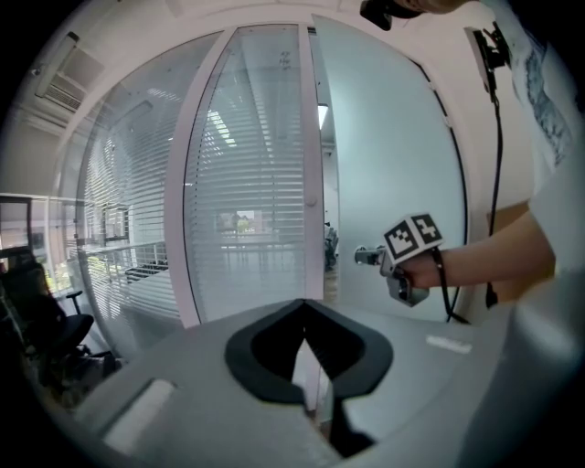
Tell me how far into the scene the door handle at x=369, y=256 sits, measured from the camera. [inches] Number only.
11.1
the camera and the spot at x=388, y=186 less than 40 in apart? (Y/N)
Y
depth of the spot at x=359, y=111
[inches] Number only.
15.2
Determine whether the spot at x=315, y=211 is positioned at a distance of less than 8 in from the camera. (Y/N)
N
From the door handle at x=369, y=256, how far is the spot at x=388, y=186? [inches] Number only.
11.2
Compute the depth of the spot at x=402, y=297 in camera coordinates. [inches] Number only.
8.6
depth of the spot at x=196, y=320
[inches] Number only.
14.2
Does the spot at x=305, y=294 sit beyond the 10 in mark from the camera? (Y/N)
Y
